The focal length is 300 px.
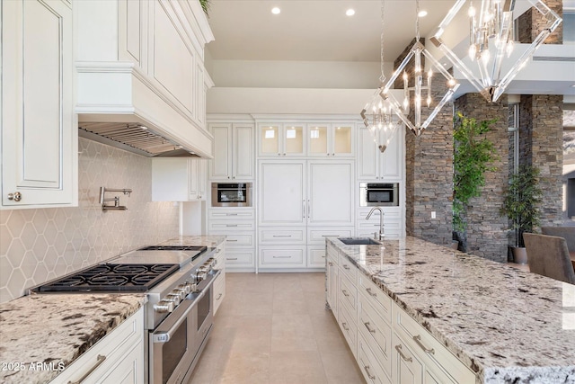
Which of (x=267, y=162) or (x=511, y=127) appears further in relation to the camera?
(x=511, y=127)

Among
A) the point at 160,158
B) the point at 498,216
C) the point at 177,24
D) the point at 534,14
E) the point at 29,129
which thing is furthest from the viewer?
the point at 498,216

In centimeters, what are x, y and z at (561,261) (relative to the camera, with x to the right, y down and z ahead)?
(230, 58, 253)

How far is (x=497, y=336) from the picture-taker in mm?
943

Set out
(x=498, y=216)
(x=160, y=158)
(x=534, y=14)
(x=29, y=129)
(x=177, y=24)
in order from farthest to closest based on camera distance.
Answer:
1. (x=498, y=216)
2. (x=534, y=14)
3. (x=160, y=158)
4. (x=177, y=24)
5. (x=29, y=129)

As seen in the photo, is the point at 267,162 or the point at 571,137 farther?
the point at 571,137

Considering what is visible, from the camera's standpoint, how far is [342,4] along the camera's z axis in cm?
382

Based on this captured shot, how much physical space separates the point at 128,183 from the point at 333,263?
1.99 metres

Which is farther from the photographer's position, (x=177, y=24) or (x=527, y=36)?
(x=527, y=36)

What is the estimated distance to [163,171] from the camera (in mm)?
2994

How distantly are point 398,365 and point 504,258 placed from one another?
19.1 feet

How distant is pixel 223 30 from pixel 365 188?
334cm

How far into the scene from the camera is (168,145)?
230cm

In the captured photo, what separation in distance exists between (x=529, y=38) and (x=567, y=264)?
447cm

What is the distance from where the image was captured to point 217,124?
5.12 m

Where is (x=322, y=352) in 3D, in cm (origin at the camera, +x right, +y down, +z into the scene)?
(29, 135, 255)

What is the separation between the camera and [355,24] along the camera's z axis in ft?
14.1

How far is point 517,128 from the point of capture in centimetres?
621

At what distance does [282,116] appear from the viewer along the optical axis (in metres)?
5.12

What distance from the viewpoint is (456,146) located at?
571 cm

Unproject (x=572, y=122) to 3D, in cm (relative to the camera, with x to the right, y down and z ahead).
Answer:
(586, -142, 621)

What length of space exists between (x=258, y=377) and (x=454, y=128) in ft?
18.4

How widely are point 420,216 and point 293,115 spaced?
8.68 ft
